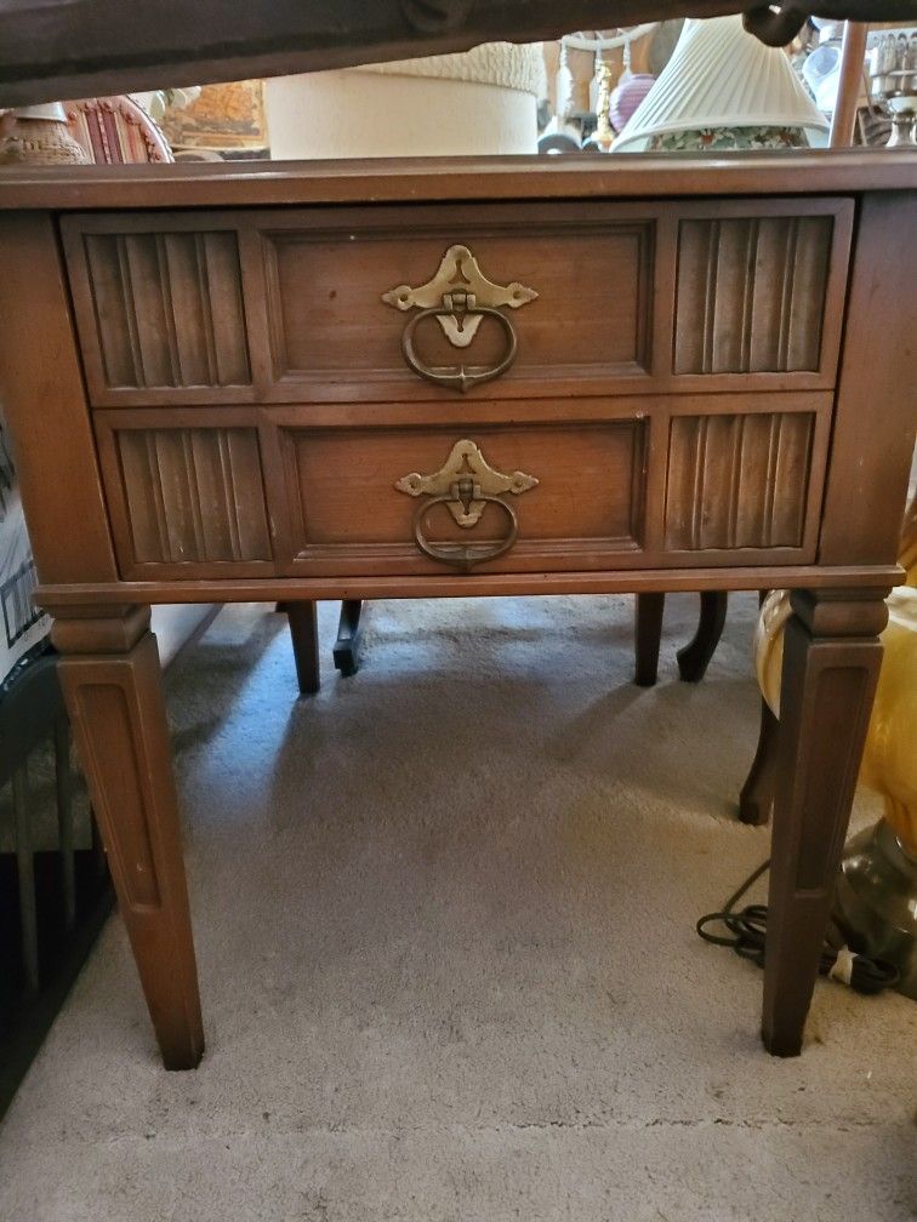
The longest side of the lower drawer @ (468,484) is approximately 44.0 cm.
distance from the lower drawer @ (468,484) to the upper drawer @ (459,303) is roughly 10.8 cm
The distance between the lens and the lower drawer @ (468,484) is 76.7 cm.
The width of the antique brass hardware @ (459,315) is 8.2 cm.
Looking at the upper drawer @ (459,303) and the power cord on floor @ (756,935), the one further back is the power cord on floor.
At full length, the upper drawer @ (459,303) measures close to 44.9 cm.
